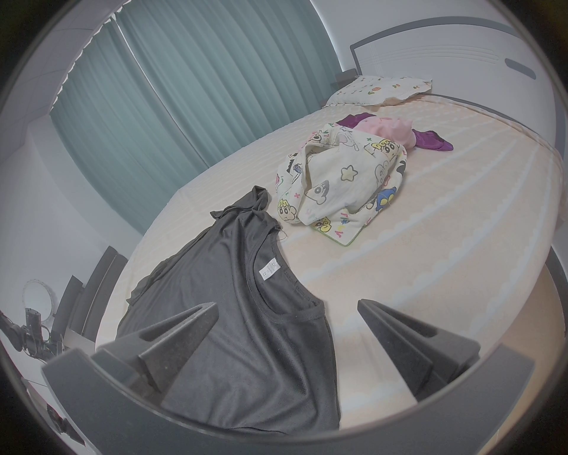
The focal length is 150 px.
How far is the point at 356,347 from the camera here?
11.9 cm

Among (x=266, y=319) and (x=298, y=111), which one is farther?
(x=298, y=111)

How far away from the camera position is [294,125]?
953 mm

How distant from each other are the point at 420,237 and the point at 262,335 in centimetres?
23.1

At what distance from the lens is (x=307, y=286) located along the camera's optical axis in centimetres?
18.9

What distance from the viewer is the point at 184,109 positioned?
1.081 metres

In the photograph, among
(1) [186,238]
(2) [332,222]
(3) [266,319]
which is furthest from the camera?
(1) [186,238]

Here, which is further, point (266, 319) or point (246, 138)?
point (246, 138)

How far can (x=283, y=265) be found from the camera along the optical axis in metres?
0.221

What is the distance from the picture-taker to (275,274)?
0.218 m

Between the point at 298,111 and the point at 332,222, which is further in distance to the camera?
the point at 298,111

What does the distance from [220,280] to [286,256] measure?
0.423 feet

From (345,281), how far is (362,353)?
81mm

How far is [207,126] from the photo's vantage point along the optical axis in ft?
4.076

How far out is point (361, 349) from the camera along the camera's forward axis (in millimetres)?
116

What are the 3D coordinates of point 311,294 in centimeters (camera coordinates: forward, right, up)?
(17.6, 3.4, -8.0)

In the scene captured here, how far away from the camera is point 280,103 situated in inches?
48.73

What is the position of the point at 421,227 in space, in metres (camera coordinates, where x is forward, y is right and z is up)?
(0.165, 0.186, 0.001)

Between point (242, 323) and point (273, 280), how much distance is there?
0.074 m

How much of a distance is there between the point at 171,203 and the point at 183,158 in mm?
708

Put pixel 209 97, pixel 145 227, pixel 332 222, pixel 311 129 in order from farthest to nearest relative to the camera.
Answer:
pixel 145 227
pixel 209 97
pixel 311 129
pixel 332 222

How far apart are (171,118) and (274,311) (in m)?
1.859

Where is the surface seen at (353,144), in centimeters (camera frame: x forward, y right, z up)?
(19.1, 9.9, 11.9)
